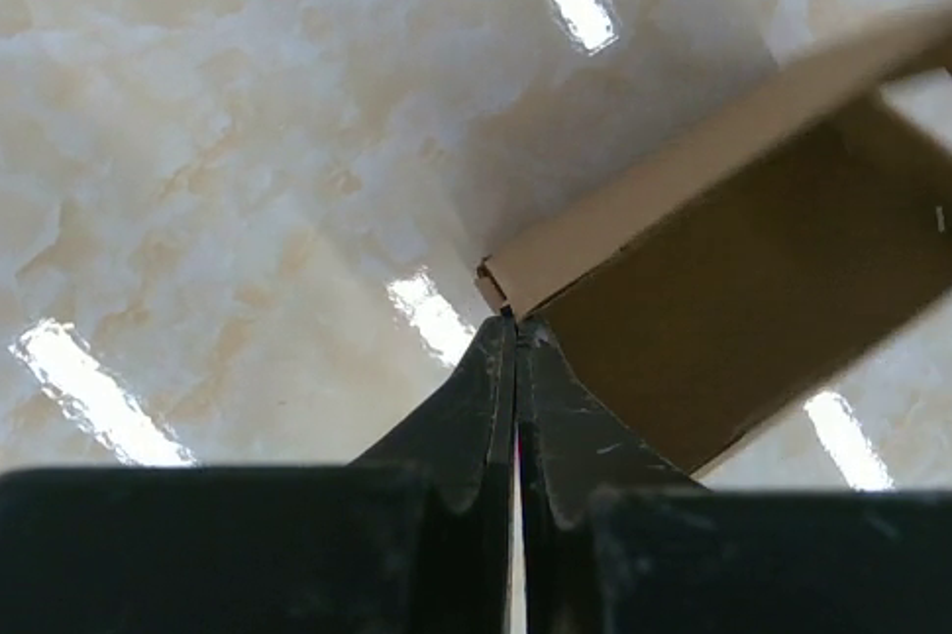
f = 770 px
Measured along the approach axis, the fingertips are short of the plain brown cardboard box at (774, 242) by 7.6 centimeters.
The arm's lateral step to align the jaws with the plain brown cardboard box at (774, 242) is 8.2 centimeters right.
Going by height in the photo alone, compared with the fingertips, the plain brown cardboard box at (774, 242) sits higher.
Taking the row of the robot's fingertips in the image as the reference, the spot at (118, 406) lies below it.
